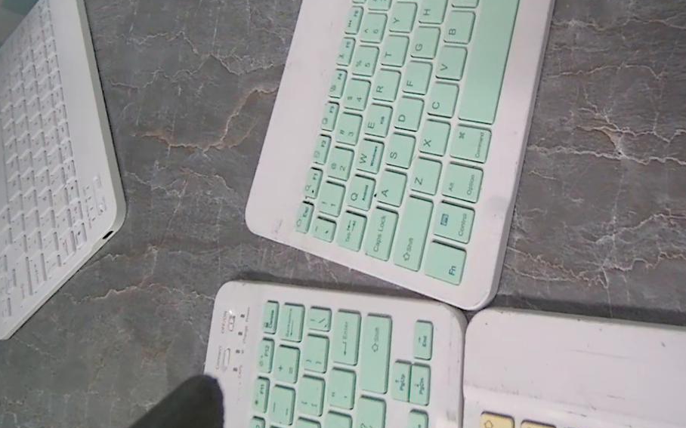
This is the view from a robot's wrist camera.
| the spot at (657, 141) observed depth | 17.3 centimetres |
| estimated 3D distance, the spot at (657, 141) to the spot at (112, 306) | 33.8 centimetres |
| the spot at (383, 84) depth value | 25.4 centimetres |
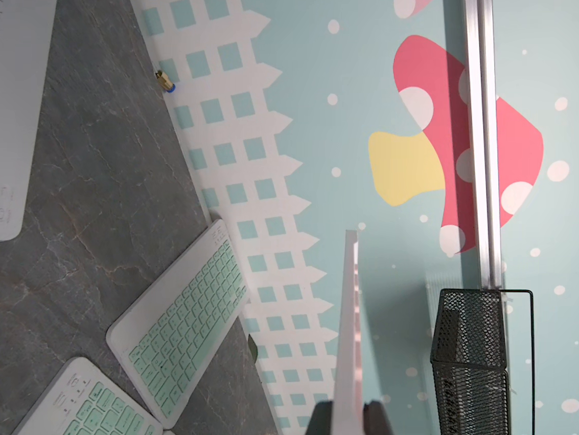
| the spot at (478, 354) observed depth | 36.1 centimetres |
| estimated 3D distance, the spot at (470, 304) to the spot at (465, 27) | 33.0 centimetres |
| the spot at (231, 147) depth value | 54.5 centimetres |
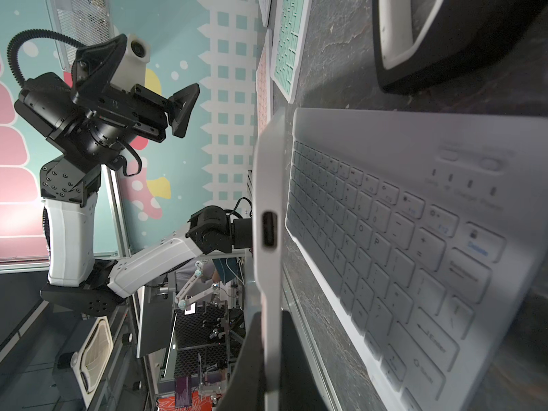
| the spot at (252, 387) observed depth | 6.2 centimetres |
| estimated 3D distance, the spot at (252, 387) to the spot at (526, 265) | 9.2 centimetres |
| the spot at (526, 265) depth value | 7.5 centimetres |
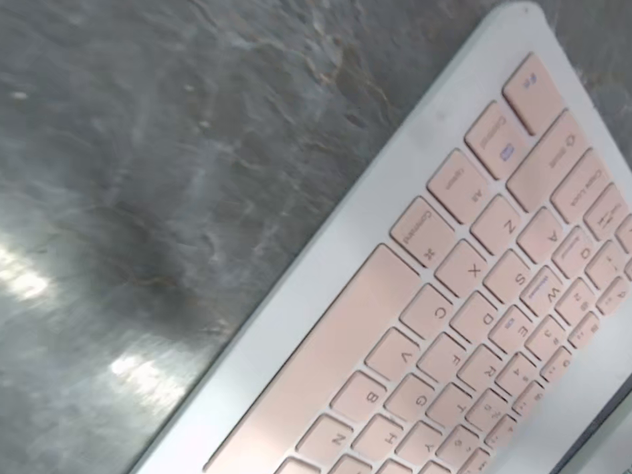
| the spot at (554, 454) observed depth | 18.0 centimetres |
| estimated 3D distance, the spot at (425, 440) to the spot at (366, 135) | 10.6 centimetres |
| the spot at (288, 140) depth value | 11.7 centimetres |
